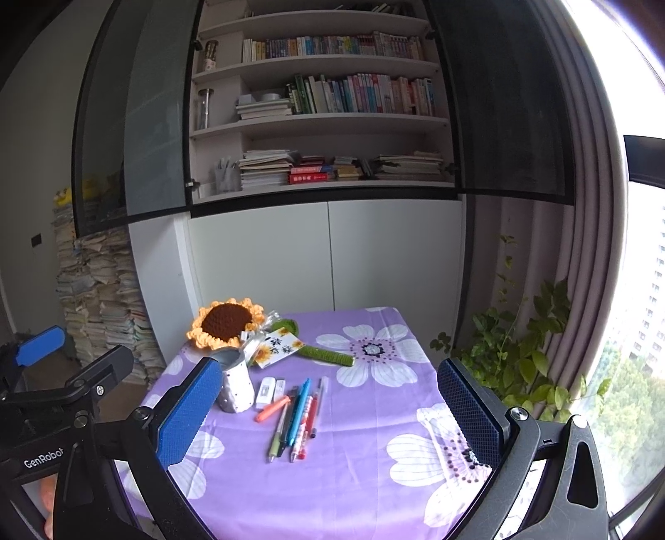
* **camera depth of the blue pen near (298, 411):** 36.9 centimetres
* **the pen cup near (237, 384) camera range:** 36.6 centimetres
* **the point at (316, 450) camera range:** 30.9 centimetres
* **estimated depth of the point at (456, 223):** 88.2 centimetres
